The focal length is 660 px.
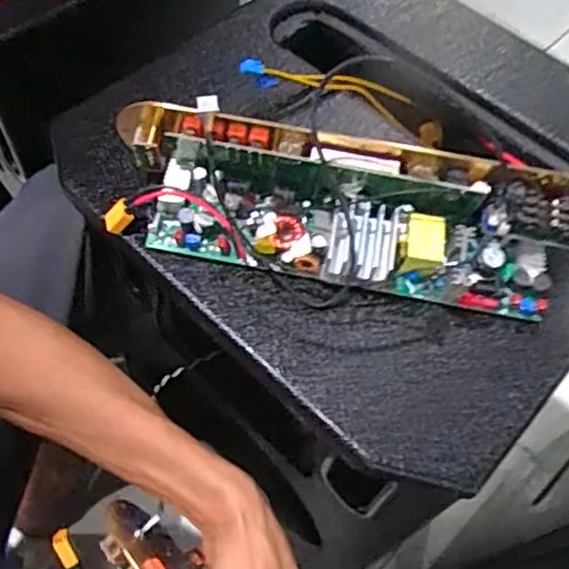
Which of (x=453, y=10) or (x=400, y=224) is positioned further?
(x=453, y=10)

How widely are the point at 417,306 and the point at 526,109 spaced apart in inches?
8.10

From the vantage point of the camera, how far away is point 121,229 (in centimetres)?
40.1

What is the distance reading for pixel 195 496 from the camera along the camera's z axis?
386 millimetres

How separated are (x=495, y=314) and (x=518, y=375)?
39mm

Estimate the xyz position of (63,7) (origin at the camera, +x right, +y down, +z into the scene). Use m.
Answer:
(-0.179, -0.225, 0.522)

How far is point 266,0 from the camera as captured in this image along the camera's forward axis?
53.3cm

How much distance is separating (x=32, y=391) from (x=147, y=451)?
0.246ft

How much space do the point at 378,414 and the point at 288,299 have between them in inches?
3.29

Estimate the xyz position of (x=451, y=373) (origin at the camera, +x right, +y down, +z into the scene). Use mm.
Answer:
(95, 50, 384)

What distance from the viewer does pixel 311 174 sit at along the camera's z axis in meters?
0.406

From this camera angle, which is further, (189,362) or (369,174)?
(189,362)

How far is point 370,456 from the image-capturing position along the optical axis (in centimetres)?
35.9

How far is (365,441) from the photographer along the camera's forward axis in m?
0.362

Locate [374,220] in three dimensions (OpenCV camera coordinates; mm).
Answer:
(54, -39, 401)

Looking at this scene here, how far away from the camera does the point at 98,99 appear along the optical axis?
1.490 feet

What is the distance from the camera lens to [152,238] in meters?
0.402

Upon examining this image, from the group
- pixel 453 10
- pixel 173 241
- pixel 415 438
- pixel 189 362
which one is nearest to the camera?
pixel 415 438

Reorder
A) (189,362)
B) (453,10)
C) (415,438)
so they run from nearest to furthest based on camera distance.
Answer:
(415,438) → (453,10) → (189,362)

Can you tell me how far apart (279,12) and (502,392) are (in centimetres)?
34.9

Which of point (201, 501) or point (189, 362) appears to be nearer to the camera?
point (201, 501)

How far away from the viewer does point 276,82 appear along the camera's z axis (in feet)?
1.528

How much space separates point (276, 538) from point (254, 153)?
21.8 centimetres
